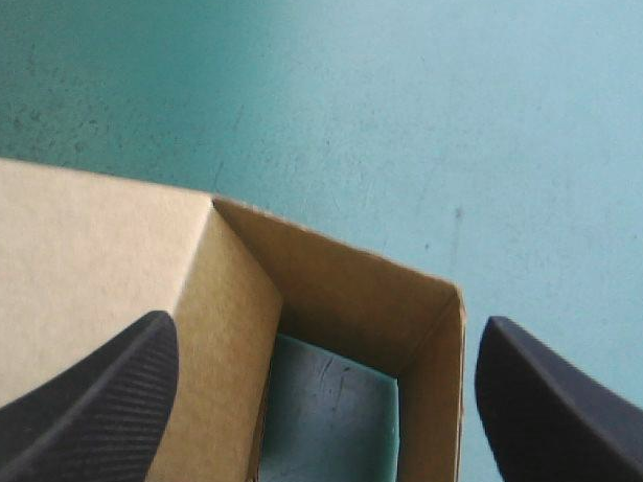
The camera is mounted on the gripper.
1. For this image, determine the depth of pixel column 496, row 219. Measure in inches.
15.8
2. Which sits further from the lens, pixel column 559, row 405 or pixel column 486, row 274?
pixel column 486, row 274
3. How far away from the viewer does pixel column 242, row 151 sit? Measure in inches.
16.6
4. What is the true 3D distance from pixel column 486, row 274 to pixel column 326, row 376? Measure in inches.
5.5
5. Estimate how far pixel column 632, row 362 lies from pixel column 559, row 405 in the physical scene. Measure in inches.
13.3
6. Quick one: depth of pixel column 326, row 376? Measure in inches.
14.3
